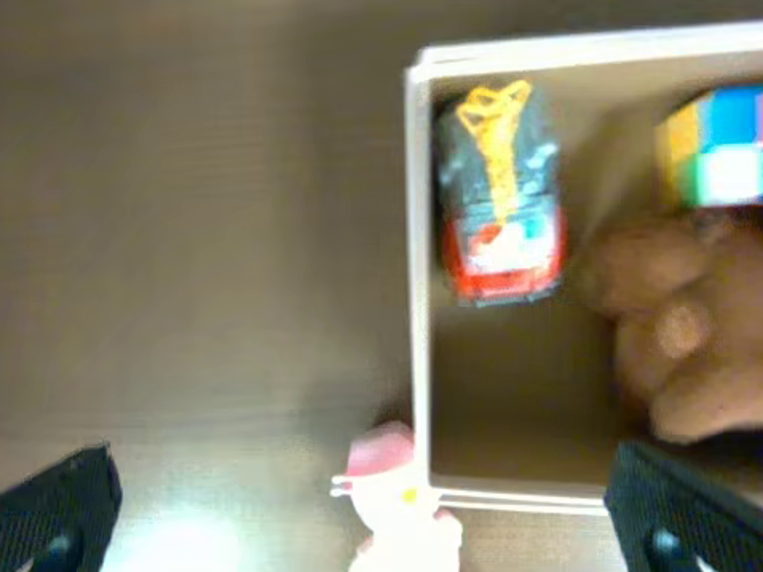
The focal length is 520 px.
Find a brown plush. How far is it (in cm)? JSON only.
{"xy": [693, 278], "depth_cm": 22.8}
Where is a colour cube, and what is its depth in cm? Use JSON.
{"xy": [746, 138], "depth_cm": 22.9}
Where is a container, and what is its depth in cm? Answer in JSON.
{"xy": [519, 425], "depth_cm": 31.1}
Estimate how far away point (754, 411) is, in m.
0.215
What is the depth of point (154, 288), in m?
0.351
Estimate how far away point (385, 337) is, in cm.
32.6
